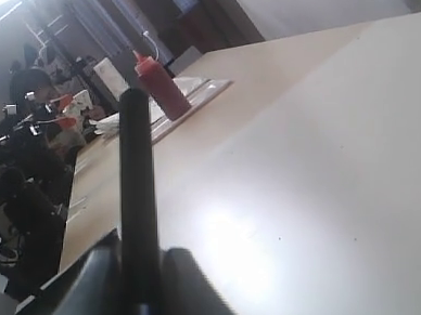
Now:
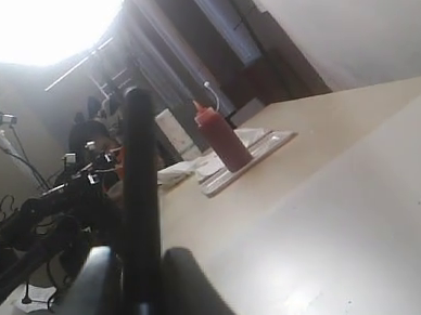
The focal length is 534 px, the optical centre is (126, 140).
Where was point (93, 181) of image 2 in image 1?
[36, 132]
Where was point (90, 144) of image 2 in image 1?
[30, 94]
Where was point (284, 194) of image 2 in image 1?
[221, 140]
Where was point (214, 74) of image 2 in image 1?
[151, 20]
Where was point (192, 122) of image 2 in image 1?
[132, 72]
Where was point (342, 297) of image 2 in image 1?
[274, 234]
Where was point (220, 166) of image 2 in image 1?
[160, 114]
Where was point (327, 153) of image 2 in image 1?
[260, 100]
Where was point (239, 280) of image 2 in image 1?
[180, 223]
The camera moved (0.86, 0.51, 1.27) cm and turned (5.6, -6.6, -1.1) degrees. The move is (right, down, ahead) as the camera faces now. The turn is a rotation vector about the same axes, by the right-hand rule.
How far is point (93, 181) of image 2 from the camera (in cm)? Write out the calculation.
In image 1: (36, 132)
Lens distortion: small
With the camera's turn undone = (36, 132) rotated by (-5.6, 6.6, 1.1) degrees = (98, 183)
Disparity in x = 98 - 93 = 5 px, too small to triangulate
Estimated depth ≈ 118.5 cm
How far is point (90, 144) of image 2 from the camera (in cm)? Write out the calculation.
In image 1: (30, 94)
Lens distortion: small
With the camera's turn undone = (30, 94) rotated by (-5.6, 6.6, 1.1) degrees = (93, 145)
Disparity in x = 93 - 90 = 3 px, too small to triangulate
Estimated depth ≈ 179.2 cm
